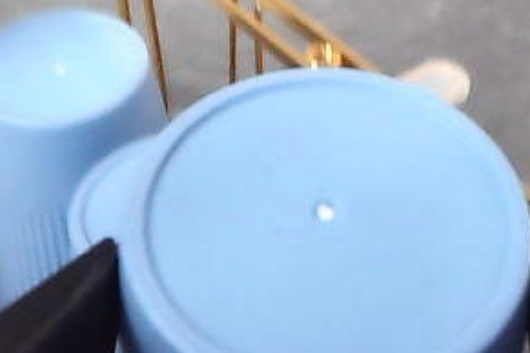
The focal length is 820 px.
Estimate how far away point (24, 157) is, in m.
0.25
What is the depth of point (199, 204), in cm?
10.9
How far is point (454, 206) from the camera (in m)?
0.11
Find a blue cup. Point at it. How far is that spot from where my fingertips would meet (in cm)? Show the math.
Where the fingertips would meet: at (325, 263), depth ≈ 12.3 cm
Blue cup: at (323, 228), depth ≈ 10.7 cm
Forward = object depth − fingertip depth = 10.7 − 12.3 = -1.6 cm
Right of the fingertips ≈ 0.0 cm
Down from the fingertips ≈ -0.9 cm
Total distance = √(forward² + right² + down²) = √((-1.6)² + 0.0² + (-0.9)²) = 1.8 cm
